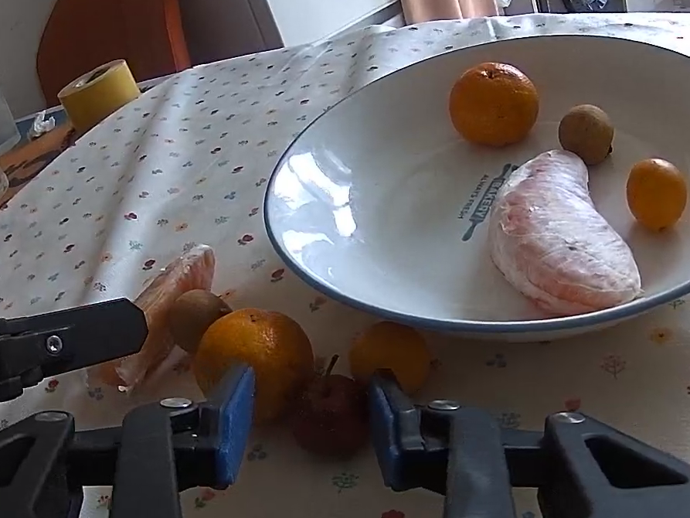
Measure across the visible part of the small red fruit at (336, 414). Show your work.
Actual span ≈ 2.5 cm
Edge pixels: (316, 455), (354, 379)
Span in the image = sqrt((354 - 316)^2 + (455 - 379)^2) = 85 px
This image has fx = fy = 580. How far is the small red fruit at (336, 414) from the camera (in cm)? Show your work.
Distance = focal length * actual span / span in the image = 580 * 2.5 / 85 = 17.1 cm
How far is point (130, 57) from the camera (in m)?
1.091
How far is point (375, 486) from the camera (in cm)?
15.3
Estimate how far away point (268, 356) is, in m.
0.171
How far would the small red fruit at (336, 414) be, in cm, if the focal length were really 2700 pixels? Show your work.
Distance = focal length * actual span / span in the image = 2700 * 2.5 / 85 = 79.4 cm
